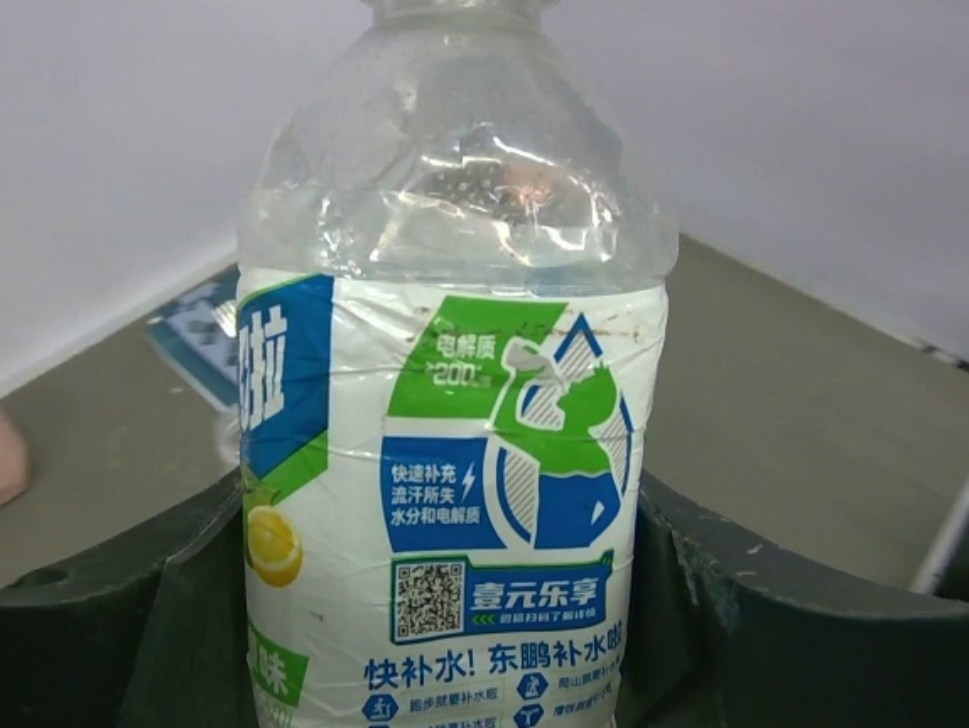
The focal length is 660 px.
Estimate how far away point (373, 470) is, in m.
0.078
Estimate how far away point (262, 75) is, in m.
0.712
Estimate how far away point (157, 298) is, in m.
0.733
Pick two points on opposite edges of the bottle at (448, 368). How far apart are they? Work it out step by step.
Actual size ≈ 5.4 cm
Endpoints: (240, 368), (655, 368)
Size in the image = 655 - 240 = 415 px
